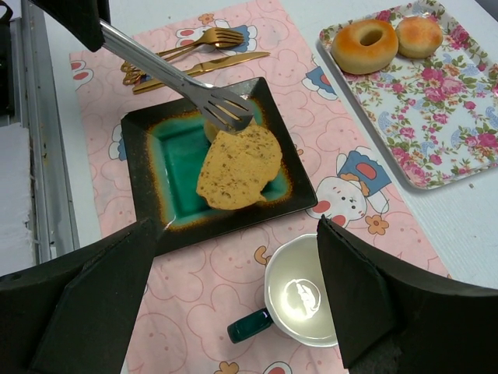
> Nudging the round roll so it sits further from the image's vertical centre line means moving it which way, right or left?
right
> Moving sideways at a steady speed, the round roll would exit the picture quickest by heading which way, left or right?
right
